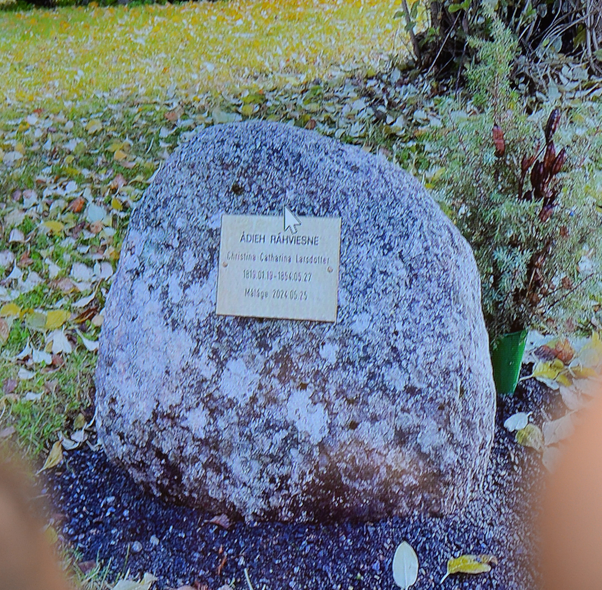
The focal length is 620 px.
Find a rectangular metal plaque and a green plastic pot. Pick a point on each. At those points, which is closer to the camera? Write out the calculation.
Rectangular metal plaque: pixel (279, 267), depth ≈ 80.3 cm
Green plastic pot: pixel (507, 361), depth ≈ 91.0 cm
Depths: 80.3 < 91.0
Answer: rectangular metal plaque
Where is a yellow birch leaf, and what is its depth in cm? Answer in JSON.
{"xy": [469, 564], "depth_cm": 82.1}
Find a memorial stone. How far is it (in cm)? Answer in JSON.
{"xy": [279, 368], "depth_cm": 77.8}
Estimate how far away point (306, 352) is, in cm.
77.8
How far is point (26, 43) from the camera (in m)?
0.904
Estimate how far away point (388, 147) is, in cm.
90.6
